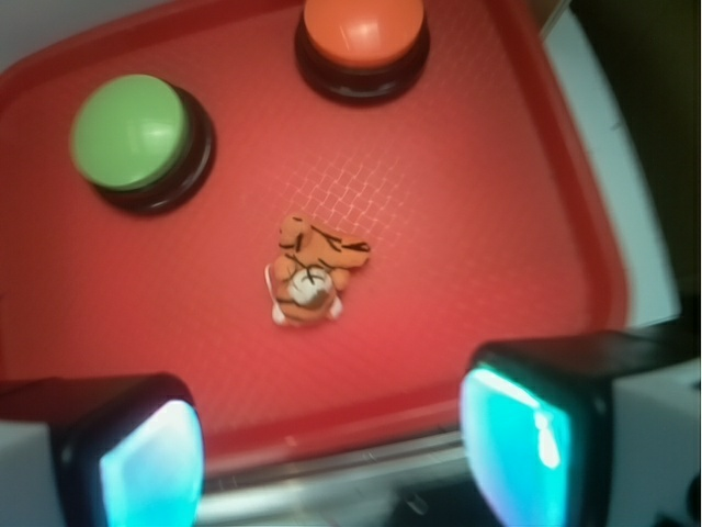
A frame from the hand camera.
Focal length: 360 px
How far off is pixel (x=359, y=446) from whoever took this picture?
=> 19.4 cm.
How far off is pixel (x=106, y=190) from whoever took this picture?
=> 20.7 cm.
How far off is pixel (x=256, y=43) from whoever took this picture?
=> 23.9 cm.
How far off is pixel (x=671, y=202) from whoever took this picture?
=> 20.9 cm.
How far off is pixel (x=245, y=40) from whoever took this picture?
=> 24.0 cm.
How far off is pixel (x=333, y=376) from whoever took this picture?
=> 20.6 cm.
